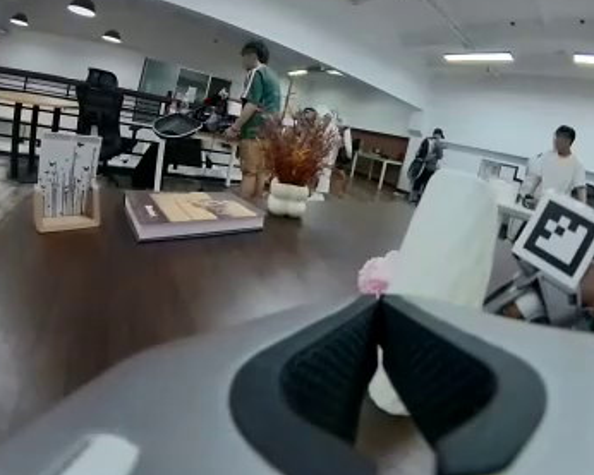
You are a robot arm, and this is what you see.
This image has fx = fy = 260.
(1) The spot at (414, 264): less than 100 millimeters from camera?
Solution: no
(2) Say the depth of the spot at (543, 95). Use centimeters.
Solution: approx. 262.9 centimeters
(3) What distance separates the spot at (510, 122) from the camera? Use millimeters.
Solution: approx. 3228 millimeters
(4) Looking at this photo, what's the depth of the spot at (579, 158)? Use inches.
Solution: approx. 96.2 inches
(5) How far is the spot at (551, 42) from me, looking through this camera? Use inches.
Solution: approx. 68.1 inches
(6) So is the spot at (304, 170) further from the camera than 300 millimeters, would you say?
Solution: yes
